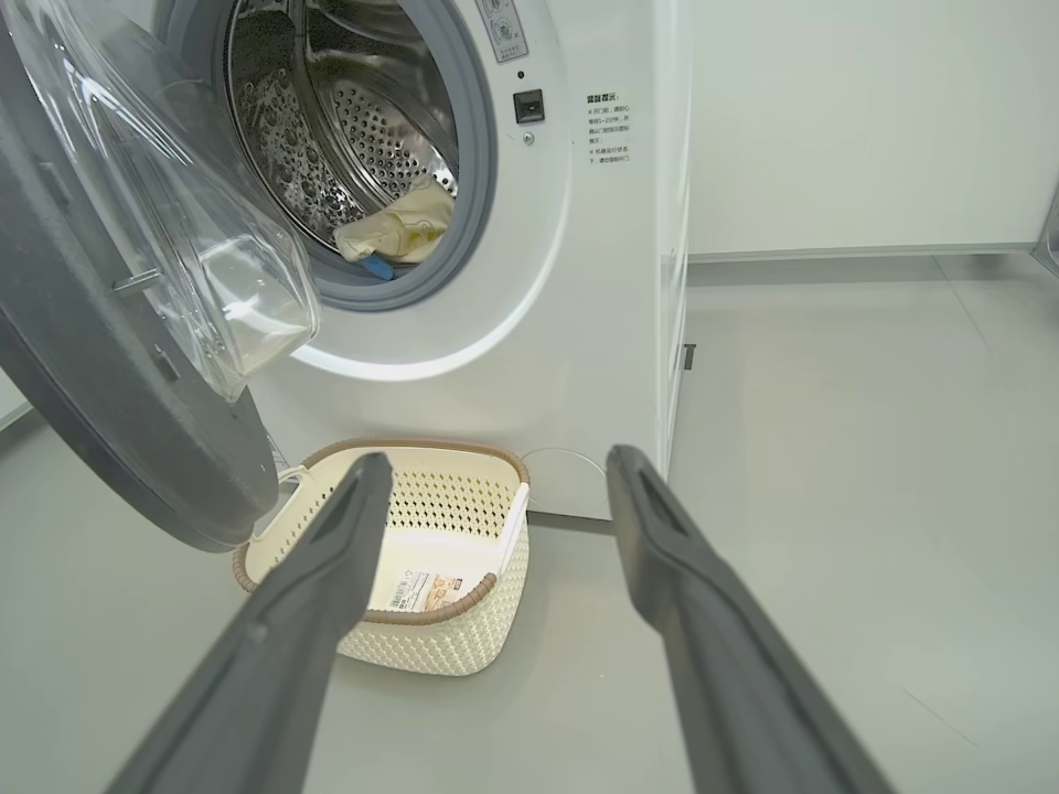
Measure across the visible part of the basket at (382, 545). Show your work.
Physical size ≈ 23.1 cm
Edges: (363, 660), (400, 440)
Size in pixels = √((400 - 363)² + (660 - 440)²) = 223 px
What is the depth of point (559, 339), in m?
0.47
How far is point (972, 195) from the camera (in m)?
0.82
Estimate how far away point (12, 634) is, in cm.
67.6
